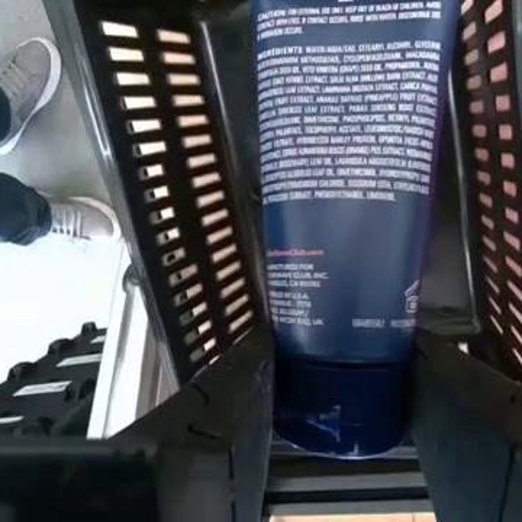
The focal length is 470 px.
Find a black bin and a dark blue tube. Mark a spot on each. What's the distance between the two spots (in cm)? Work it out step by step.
Black bin: at (171, 216), depth ≈ 15.2 cm
Dark blue tube: at (345, 189), depth ≈ 8.8 cm
Gap in the image plane ≈ 4.9 cm
Depth gap = 15.2 - 8.8 = 6.4 cm
Total distance = √(gap in the image plane² + depth gap²) = √(4.9² + 6.4²) = 8.1 cm
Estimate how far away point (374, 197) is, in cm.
8.8
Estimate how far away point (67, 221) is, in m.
1.116
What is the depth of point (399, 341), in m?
0.091
